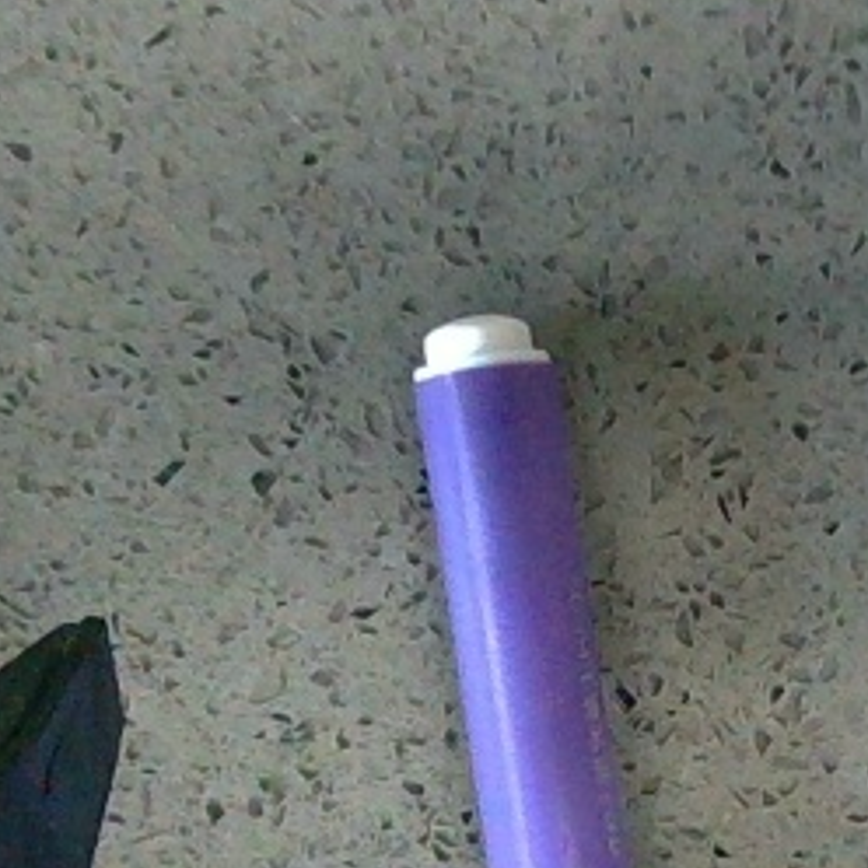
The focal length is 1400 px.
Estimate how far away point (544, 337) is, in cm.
16.6
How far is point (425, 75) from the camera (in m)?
0.17
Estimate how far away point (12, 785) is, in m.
0.08
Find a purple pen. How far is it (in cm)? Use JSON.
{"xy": [491, 404], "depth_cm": 15.2}
